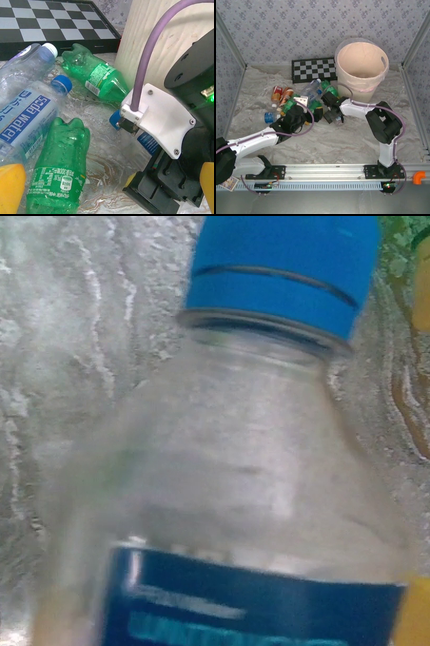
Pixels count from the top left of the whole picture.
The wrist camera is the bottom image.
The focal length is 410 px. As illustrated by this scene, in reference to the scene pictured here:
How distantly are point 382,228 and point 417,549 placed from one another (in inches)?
3.62

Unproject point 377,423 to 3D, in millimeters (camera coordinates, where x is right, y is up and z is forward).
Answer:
(45, 2, 118)

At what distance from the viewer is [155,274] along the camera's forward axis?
0.310 feet

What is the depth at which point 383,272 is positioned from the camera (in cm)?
11.4

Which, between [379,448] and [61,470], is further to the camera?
[379,448]

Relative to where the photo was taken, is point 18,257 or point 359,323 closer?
point 18,257

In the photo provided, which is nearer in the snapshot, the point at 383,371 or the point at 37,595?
the point at 37,595

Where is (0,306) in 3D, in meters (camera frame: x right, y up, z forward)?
(-0.046, 0.026, 0.085)

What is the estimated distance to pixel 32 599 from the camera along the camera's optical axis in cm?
9.2

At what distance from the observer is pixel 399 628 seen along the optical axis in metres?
0.091

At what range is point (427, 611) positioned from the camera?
0.081 meters

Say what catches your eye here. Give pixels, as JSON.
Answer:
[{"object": "blue cap", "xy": [283, 259]}]

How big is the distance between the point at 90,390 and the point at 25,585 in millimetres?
48

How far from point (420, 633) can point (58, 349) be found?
9.6cm

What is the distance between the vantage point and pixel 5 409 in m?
0.087

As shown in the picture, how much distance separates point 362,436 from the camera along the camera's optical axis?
117 mm

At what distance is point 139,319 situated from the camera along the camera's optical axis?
0.094m
